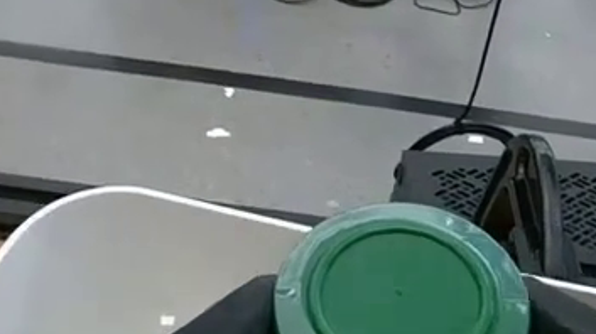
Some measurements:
Check whether the green lid at [402, 301] sits less than 27 millimeters away from the jaw tips. Reply YES or NO.
YES.

